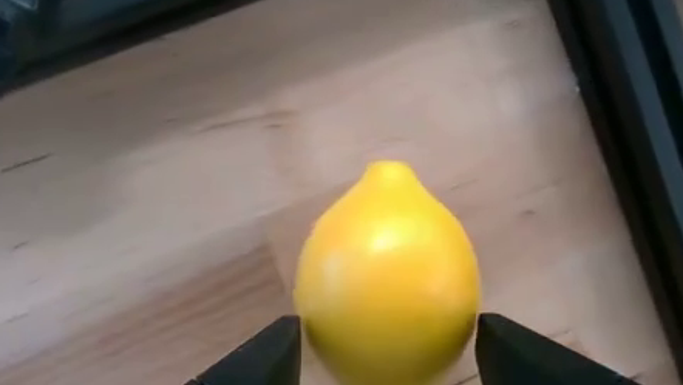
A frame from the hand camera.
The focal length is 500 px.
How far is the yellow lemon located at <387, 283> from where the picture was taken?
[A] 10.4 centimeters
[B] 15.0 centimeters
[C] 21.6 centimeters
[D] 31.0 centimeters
[A]

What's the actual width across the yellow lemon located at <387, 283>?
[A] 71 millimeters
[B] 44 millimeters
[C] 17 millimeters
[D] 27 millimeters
[B]

